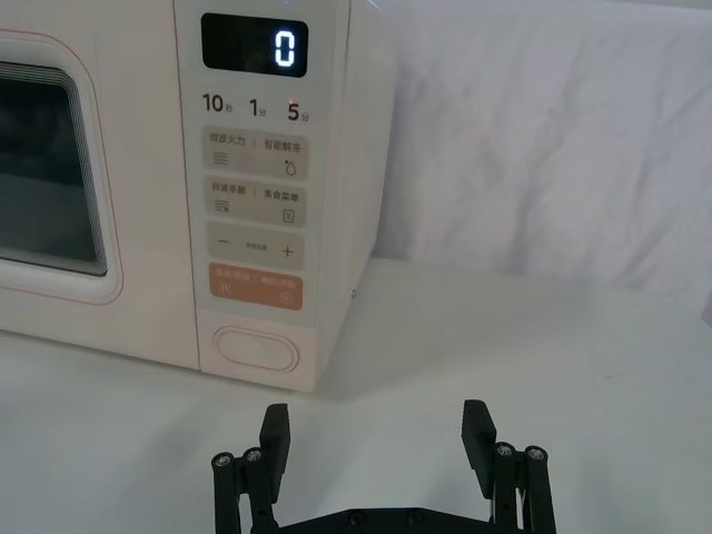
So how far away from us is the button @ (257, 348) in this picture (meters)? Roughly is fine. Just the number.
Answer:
0.28
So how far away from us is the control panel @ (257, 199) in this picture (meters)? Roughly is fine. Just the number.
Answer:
0.24
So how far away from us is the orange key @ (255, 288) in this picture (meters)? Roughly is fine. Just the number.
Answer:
0.26
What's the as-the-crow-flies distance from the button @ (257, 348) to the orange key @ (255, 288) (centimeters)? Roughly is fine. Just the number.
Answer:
4
